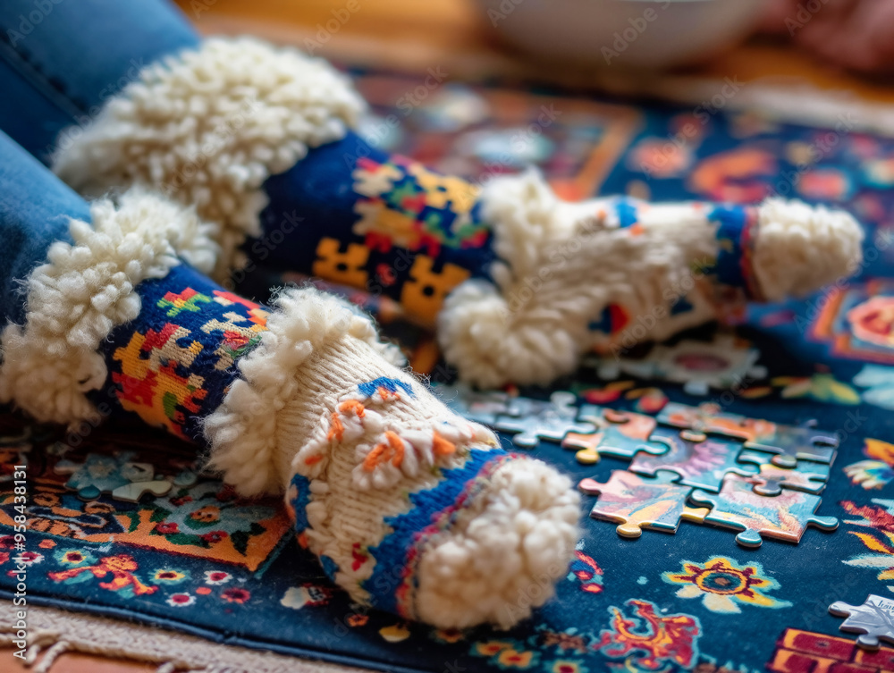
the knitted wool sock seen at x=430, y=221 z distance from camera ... 754 mm
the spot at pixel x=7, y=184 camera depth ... 667 mm
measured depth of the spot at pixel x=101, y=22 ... 747 mm
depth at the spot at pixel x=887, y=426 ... 729 mm
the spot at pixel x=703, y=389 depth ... 762 mm
